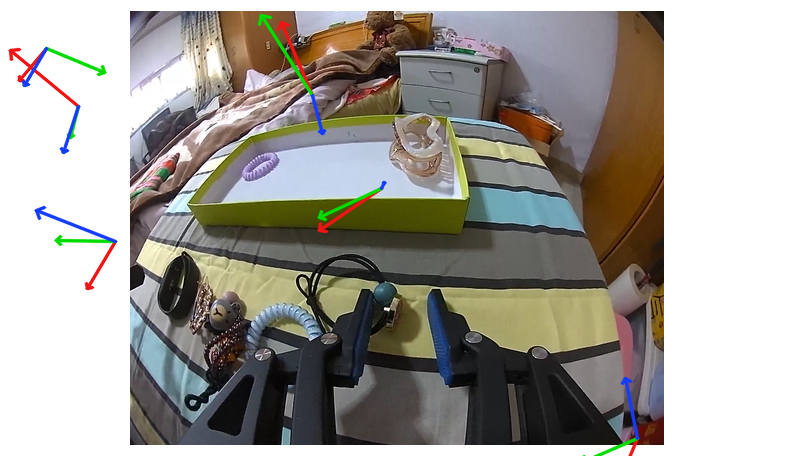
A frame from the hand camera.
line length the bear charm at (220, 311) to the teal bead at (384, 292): 104 mm
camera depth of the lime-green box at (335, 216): 151 mm
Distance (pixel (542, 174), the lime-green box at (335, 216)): 220 mm
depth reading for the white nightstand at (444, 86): 781 mm
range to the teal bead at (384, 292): 110 mm
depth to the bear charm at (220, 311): 96 mm
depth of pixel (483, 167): 216 mm
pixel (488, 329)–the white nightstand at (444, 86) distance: 950 mm
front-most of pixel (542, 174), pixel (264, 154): Pixel (542, 174)
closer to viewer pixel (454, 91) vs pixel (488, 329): Pixel (488, 329)
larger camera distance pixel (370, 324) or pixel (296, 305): Pixel (296, 305)
